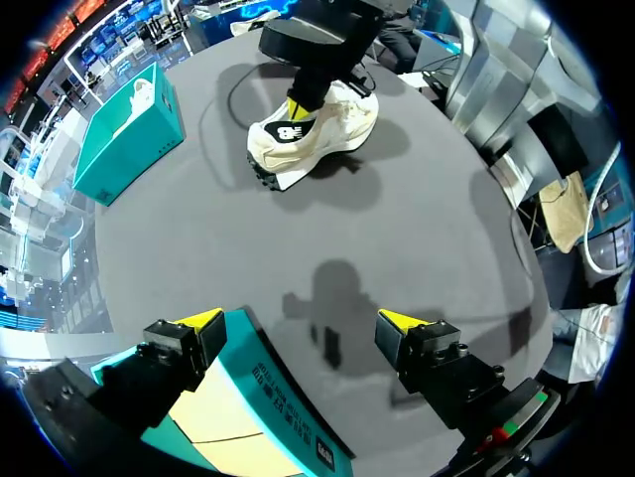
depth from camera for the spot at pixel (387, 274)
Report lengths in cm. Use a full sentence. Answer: Measured from the camera, the spot at pixel (387, 274) is 31.2 cm away.
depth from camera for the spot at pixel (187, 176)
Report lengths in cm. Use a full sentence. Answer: Measured from the camera, the spot at pixel (187, 176) is 37.1 cm away.
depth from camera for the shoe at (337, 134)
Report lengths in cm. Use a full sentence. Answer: Measured from the camera, the shoe at (337, 134) is 31.3 cm away.
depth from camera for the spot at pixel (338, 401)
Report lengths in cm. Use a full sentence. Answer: Measured from the camera, the spot at pixel (338, 401) is 26.2 cm away.
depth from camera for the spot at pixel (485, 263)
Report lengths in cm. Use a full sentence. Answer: Measured from the camera, the spot at pixel (485, 263) is 30.5 cm away.
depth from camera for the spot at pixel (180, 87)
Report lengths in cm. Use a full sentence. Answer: Measured from the camera, the spot at pixel (180, 87) is 47.3 cm away.
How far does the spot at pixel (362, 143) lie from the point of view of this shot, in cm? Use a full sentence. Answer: Seen from the camera, the spot at pixel (362, 143) lies at a depth of 37.2 cm.
